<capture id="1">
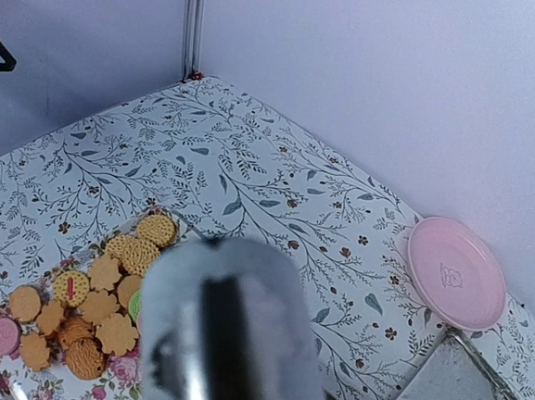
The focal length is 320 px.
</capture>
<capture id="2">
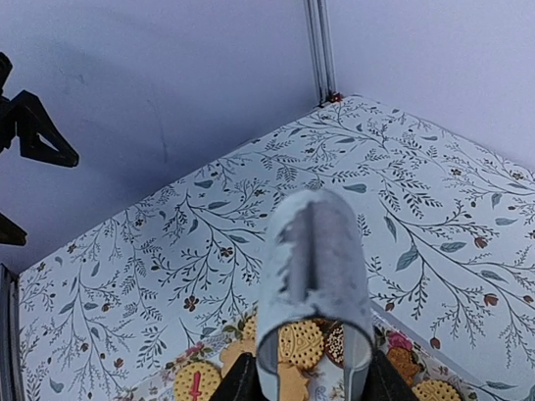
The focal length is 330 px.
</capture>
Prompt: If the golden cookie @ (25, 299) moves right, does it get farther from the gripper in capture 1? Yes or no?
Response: no

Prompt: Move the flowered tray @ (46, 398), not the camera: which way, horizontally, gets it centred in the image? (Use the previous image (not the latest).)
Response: right

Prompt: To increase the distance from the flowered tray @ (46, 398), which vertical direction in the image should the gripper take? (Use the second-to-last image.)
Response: up

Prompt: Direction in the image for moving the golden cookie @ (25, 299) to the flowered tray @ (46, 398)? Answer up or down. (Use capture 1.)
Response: down

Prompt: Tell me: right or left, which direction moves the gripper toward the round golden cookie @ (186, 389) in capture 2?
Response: left

